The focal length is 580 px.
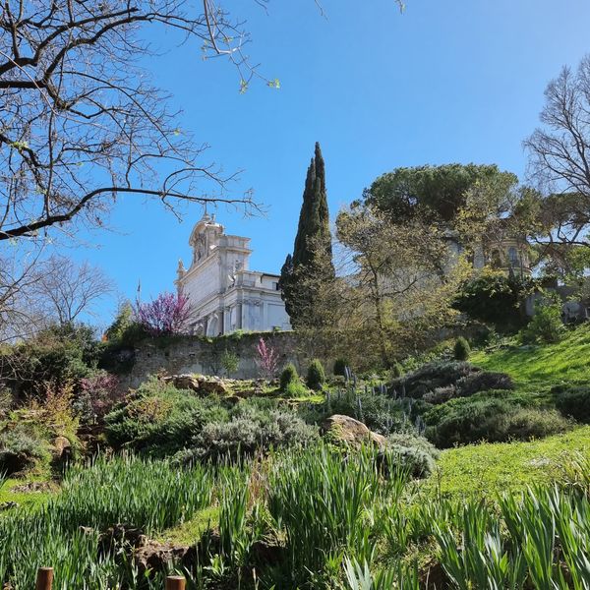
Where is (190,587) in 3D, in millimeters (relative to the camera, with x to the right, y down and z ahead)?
(-684, 1909, 3771)

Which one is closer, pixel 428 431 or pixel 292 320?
pixel 428 431

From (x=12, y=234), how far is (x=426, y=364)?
13971mm

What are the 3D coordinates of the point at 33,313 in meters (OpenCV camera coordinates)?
(-4.51, 0.31, 9.98)

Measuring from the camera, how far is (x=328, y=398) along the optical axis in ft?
37.8

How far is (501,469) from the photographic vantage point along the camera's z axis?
20.5 feet

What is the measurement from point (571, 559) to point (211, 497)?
419 centimetres

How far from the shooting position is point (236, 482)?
16.0 ft

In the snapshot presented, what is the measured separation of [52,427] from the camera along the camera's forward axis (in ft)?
41.3

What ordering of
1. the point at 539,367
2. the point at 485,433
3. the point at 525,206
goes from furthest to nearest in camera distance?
the point at 525,206, the point at 539,367, the point at 485,433

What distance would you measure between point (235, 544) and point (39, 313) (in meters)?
8.13

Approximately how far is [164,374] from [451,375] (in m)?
12.3

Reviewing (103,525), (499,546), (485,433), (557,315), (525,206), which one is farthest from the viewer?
(525,206)

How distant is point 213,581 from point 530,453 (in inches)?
181

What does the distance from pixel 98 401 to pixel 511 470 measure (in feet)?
45.9

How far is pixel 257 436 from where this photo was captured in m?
8.70

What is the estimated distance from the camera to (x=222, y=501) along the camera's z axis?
4434mm

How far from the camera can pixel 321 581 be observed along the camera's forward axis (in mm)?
3428

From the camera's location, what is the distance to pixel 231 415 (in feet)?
35.2

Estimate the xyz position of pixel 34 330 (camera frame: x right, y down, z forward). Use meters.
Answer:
(-4.81, 0.66, 10.68)

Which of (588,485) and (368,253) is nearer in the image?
(588,485)

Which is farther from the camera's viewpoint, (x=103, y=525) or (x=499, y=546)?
(x=103, y=525)

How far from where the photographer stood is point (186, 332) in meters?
28.9
